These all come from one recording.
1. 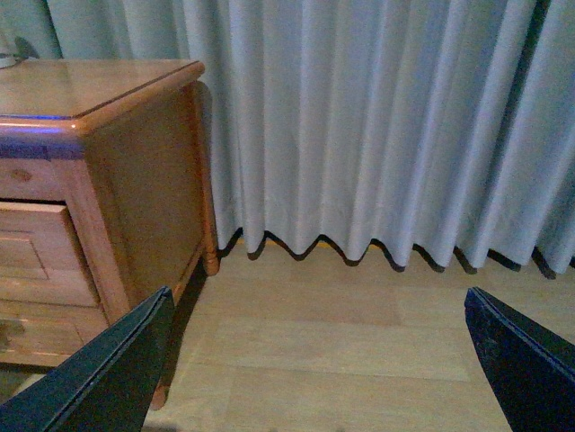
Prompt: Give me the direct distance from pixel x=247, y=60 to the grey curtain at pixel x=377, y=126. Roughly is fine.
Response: 303mm

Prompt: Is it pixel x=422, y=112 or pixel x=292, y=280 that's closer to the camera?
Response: Pixel x=422, y=112

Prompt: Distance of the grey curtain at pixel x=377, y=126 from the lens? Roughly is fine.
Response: 769mm

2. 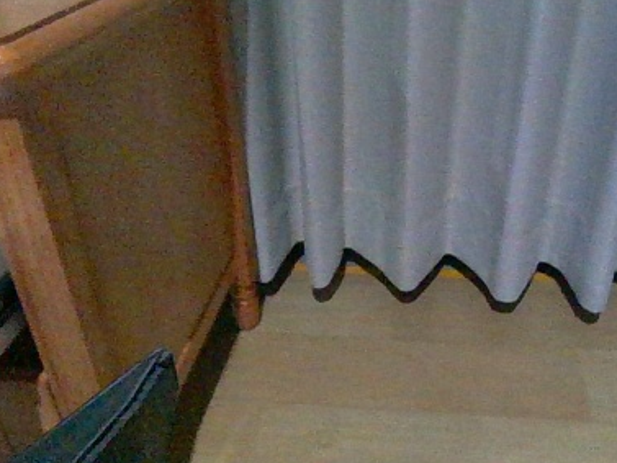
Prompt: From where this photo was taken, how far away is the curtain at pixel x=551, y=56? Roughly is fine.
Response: 741mm

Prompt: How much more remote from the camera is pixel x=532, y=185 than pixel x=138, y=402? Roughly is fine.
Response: 750mm

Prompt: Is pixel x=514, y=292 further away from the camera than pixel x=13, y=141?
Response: Yes

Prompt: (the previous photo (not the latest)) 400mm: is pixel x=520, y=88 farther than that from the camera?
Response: Yes

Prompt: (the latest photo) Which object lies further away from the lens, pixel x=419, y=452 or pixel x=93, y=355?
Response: Pixel x=419, y=452

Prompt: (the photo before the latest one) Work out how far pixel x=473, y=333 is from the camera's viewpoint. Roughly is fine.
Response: 97mm

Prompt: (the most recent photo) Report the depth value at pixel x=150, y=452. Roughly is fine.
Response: 94mm

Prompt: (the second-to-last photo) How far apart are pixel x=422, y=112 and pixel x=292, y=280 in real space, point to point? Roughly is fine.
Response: 491mm

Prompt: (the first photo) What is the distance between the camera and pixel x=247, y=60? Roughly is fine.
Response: 707mm

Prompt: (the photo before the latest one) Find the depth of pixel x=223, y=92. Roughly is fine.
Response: 778mm

